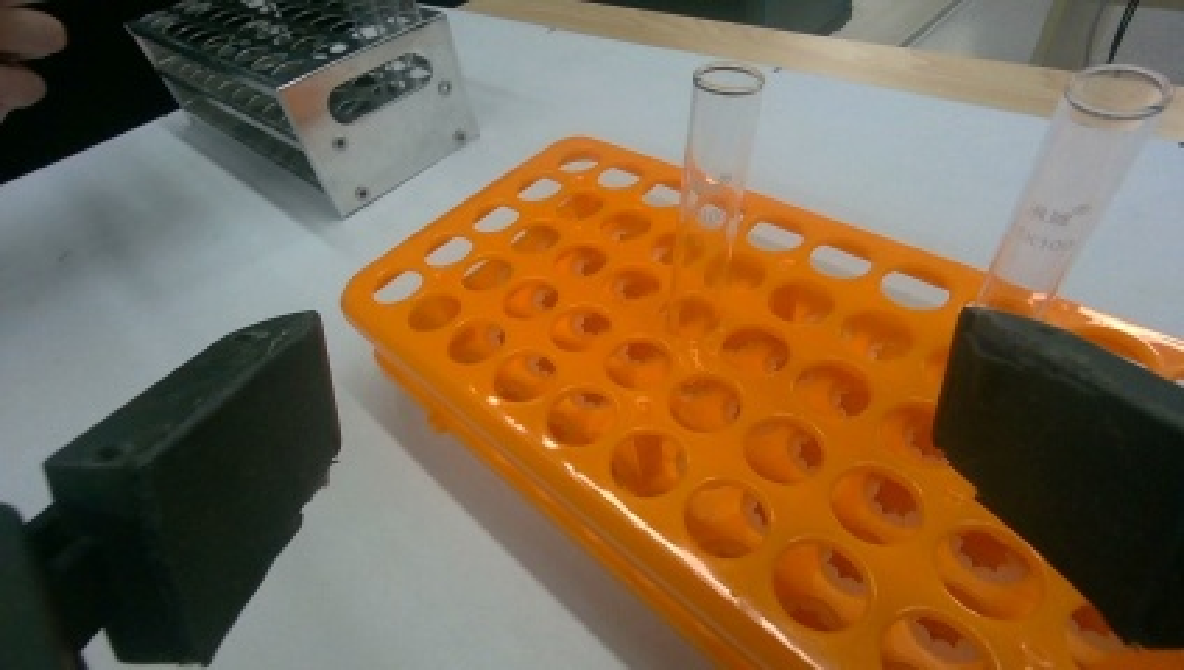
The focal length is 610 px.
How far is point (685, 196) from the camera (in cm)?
14.6
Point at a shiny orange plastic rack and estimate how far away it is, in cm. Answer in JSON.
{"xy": [733, 462], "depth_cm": 14.1}
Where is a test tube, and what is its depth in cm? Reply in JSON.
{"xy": [1115, 99], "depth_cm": 10.4}
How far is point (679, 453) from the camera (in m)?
0.14
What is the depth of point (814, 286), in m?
0.17
